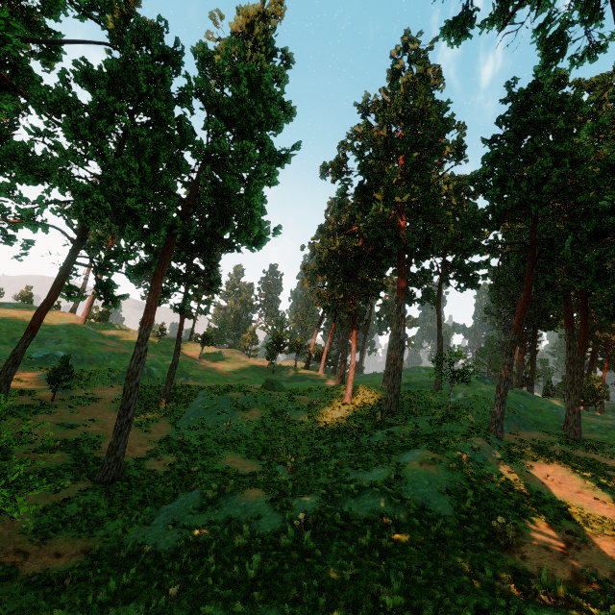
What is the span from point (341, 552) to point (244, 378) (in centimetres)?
3683

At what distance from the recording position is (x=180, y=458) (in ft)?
57.9

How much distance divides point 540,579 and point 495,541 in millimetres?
1664

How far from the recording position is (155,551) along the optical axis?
33.4 feet

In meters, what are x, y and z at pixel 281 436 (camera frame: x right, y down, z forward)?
(-1.92, 9.37, 22.30)

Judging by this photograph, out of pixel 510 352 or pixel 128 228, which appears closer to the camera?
pixel 128 228

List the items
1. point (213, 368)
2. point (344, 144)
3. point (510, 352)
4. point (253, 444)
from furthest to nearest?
1. point (213, 368)
2. point (344, 144)
3. point (510, 352)
4. point (253, 444)

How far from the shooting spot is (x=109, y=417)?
2341 cm

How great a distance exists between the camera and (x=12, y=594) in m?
8.27

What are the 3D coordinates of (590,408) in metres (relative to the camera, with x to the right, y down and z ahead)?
(57.46, 20.58, 62.44)

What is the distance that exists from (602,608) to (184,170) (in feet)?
73.4

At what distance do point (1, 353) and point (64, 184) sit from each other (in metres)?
25.9

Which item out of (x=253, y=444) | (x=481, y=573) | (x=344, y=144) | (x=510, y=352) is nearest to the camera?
(x=481, y=573)

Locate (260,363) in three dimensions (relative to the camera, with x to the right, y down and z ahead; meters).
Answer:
(-8.67, 10.46, 57.22)

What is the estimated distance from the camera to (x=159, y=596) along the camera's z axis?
757cm

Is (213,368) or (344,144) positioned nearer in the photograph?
(344,144)

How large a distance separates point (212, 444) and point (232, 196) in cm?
1610

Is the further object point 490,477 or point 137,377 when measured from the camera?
point 137,377

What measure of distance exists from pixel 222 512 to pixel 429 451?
9650 mm

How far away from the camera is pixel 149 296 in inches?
661

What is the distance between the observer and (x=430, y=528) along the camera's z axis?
9.41 m

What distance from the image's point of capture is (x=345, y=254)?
98.7 ft

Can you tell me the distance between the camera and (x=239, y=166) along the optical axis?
19516 millimetres
